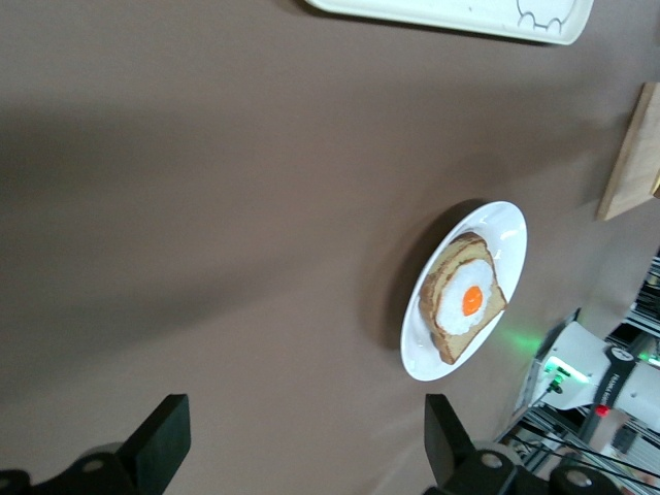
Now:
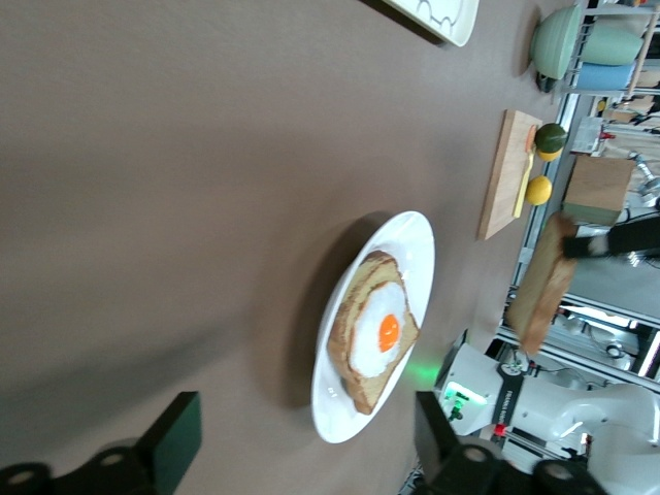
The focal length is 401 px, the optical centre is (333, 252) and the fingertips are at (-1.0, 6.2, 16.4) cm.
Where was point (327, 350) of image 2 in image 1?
[418, 308]
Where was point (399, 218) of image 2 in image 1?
[489, 206]
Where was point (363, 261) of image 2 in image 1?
[453, 240]
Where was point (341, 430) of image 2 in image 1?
[426, 373]
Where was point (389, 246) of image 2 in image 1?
[480, 229]
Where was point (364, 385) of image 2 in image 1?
[448, 340]
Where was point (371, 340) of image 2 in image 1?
[455, 305]
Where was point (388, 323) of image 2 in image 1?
[472, 292]
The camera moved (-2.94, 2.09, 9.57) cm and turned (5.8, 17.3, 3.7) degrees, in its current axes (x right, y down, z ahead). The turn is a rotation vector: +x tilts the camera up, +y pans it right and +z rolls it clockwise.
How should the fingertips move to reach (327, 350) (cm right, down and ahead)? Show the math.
Same point in image 1: (418, 308)
Lens distortion: small
Corrected for the turn = (418, 308) rotated by (-5.8, -17.3, -3.7) degrees = (301, 347)
Parallax in x = 301 − 327 = -26 px
Pixels from centre = 301 − 333 = -32 px
Depth = (focal length × move right − pixels from centre × move ahead) ÷ parallax = (401 × (-2.94) − (-32) × 9.57) ÷ (-26) = (-1178.94 − (-306.24)) ÷ (-26) = -872.7 ÷ (-26) = 33.6 cm
Right of the camera = (x − centre x) × depth ÷ focal length = (327 − 333) × 33.6 ÷ 401 = -0.5 cm
Down from the camera = (y − centre y) × depth ÷ focal length = (350 − 252) × 33.6 ÷ 401 = 8.2 cm
From the fingertips = (right, down, depth) − fingertips = (-0.5, 8.2, 33.6) − (-1.0, 6.2, 16.4) = (0.5, 2.0, 17.2) cm
Between the fingers? no
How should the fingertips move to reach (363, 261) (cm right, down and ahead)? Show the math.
Same point in image 1: (453, 240)
Lens distortion: small
Corrected for the turn = (453, 240) rotated by (-5.8, -17.3, -3.7) degrees = (329, 277)
Parallax in x = 329 − 363 = -34 px
Pixels from centre = 329 − 333 = -4 px
Depth = (focal length × move right − pixels from centre × move ahead) ÷ parallax = (401 × (-2.94) − (-4) × 9.57) ÷ (-34) = (-1178.94 − (-38.28)) ÷ (-34) = -1140.66 ÷ (-34) = 33.5 cm
Right of the camera = (x − centre x) × depth ÷ focal length = (363 − 333) × 33.5 ÷ 401 = 2.5 cm
Down from the camera = (y − centre y) × depth ÷ focal length = (261 − 252) × 33.5 ÷ 401 = 0.8 cm
From the fingertips = (right, down, depth) − fingertips = (2.5, 0.8, 33.5) − (-1.0, 6.2, 16.4) = (3.5, -5.4, 17.1) cm
Between the fingers? no
